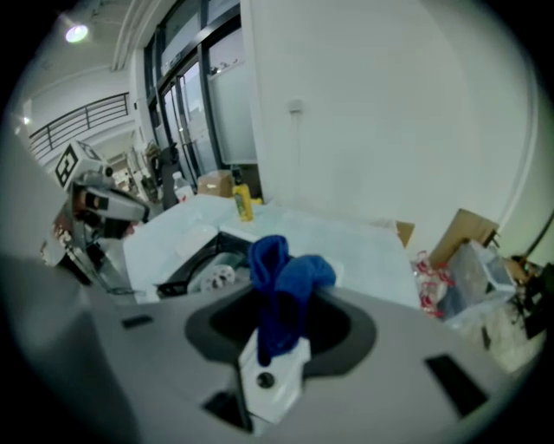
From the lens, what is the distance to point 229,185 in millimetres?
1408

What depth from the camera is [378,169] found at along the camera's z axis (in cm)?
70.8

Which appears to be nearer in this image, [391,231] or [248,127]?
[391,231]

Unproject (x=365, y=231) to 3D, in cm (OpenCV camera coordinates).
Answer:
(28.8, 4.8, 39.6)

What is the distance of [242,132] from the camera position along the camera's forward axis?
1.378 m

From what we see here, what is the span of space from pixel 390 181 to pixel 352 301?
98.7 centimetres

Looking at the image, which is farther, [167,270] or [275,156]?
[275,156]

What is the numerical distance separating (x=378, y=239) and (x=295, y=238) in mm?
272

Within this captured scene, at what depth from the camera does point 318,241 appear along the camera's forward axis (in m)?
0.386

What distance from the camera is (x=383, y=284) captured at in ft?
0.788

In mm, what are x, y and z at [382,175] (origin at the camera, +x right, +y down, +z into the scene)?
(672, -282, 715)

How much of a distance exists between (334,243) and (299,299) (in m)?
0.327

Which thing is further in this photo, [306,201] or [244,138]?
[244,138]

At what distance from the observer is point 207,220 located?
0.534 meters

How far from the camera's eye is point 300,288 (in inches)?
3.30

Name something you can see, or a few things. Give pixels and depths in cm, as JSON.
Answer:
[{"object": "cloth", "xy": [290, 272], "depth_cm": 9.1}, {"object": "stove", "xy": [213, 265], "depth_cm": 23.7}]

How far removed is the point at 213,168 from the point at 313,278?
91.92 inches

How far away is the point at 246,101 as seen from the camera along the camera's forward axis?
1.121 m
